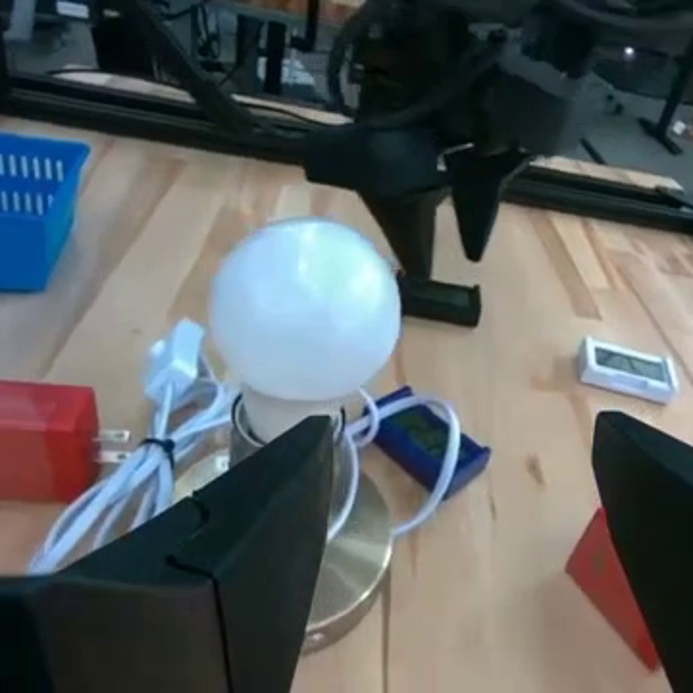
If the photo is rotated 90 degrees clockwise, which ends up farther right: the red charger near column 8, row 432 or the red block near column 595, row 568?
the red charger

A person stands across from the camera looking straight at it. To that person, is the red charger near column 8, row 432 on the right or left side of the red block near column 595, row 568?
right

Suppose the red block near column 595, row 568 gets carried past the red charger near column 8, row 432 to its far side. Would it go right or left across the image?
left

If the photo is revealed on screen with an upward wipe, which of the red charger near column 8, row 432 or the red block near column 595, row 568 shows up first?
the red block

